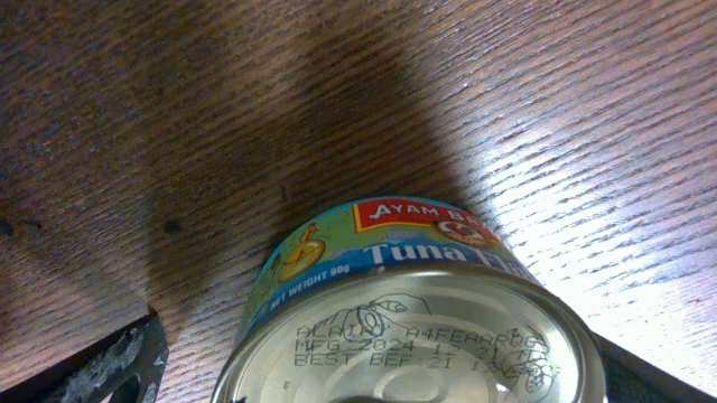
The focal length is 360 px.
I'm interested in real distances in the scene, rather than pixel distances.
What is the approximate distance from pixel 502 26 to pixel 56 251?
0.370 ft

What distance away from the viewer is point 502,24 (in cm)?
7.3

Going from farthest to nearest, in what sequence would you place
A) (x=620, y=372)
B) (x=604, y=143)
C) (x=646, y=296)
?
1. (x=646, y=296)
2. (x=604, y=143)
3. (x=620, y=372)

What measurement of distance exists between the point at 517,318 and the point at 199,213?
0.070 meters

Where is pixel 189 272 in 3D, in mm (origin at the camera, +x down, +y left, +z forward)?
(18, 42, 91)

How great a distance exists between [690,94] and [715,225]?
0.040m

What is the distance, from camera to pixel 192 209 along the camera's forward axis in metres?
0.084

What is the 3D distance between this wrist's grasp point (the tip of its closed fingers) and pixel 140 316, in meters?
0.057

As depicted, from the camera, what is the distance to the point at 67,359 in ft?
0.220

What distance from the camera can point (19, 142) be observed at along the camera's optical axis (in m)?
0.076

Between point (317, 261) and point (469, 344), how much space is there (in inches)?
1.18

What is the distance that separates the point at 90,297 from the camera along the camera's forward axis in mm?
92

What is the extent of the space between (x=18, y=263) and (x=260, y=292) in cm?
6.5

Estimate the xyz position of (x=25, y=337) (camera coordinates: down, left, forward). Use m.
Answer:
(0.037, 0.088, 0.096)

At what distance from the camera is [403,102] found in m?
0.078

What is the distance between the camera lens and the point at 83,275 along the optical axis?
9.0 cm

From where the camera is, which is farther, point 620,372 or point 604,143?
point 604,143

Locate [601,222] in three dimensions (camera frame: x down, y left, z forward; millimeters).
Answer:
(6, -64, 94)

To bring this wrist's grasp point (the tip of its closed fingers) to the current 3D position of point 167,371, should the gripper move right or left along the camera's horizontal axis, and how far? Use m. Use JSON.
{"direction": "left", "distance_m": 0.046}

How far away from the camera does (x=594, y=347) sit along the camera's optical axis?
0.213 feet

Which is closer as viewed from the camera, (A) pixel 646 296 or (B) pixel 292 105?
(B) pixel 292 105

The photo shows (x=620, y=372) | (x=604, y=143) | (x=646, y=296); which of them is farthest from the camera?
(x=646, y=296)

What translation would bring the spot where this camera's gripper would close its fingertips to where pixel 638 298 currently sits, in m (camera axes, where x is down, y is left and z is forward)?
(-0.006, -0.083, 0.011)

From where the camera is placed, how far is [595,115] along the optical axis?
0.269ft
